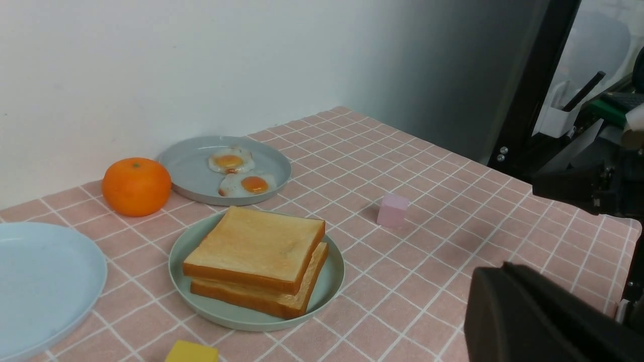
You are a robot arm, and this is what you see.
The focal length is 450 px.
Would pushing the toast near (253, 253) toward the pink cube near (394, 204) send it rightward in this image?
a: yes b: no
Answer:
a: yes
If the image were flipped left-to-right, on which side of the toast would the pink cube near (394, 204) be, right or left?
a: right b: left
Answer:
b: left
